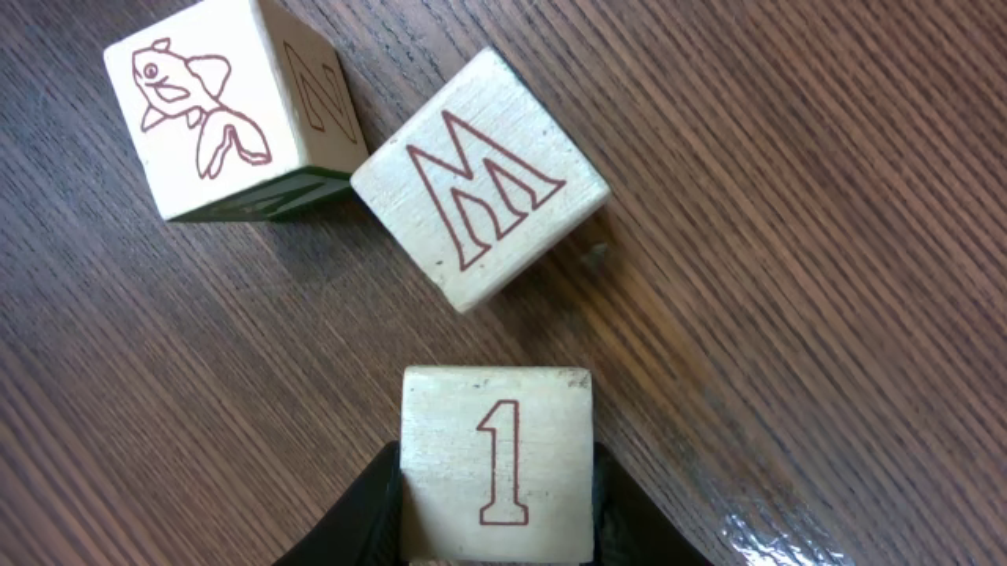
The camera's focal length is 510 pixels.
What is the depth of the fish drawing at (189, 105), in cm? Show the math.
True span ≈ 2.4 cm
Edges: (158, 39), (220, 168)
Apparent span = √((220 - 158)² + (168 - 39)²) = 143 px
Distance = focal length × true span / apparent span = 510 × 2.4 / 143 = 8.6 cm
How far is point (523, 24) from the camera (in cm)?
10.3
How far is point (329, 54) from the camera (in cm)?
10.4
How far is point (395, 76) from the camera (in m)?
0.108
